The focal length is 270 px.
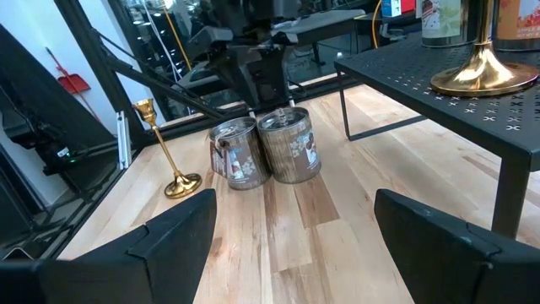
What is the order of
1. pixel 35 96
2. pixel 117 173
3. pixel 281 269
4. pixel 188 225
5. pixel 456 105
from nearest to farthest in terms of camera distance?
pixel 188 225, pixel 456 105, pixel 281 269, pixel 117 173, pixel 35 96

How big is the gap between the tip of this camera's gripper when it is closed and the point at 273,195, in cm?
28.4

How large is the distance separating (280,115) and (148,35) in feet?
9.91

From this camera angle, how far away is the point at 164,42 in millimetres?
2834

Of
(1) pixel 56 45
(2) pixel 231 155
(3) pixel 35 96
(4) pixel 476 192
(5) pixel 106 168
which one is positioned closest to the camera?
(4) pixel 476 192

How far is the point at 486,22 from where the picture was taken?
0.19 m

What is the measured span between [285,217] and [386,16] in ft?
7.50

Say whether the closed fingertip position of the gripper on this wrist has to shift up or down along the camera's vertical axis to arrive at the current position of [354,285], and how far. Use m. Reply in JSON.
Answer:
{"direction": "down", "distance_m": 0.099}

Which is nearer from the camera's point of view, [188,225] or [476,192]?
[188,225]

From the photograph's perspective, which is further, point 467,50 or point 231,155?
point 231,155

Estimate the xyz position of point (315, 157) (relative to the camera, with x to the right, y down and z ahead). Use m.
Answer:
(0.059, 0.006, 0.402)

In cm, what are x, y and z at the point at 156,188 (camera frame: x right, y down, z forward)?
(-22.4, 6.6, 50.7)

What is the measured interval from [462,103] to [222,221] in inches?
11.80

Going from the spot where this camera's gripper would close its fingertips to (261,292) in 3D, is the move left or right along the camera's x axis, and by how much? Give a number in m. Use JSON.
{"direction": "left", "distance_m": 0.024}

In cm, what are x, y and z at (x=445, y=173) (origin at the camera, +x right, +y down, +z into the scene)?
(21.1, 2.5, 33.6)

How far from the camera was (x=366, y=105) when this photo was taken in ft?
1.91

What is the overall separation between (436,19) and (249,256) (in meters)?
0.35

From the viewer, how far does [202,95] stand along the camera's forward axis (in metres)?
1.07

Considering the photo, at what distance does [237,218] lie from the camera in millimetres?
367

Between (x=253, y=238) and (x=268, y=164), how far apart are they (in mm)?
135

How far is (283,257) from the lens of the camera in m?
0.29

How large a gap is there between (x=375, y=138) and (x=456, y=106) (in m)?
0.27

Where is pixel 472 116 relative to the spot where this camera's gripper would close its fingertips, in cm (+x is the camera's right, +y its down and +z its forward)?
(11.5, -4.2, 6.3)

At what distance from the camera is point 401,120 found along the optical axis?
485mm

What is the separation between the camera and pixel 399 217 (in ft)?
0.29

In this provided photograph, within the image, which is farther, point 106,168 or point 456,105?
point 106,168

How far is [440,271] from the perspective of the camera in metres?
0.07
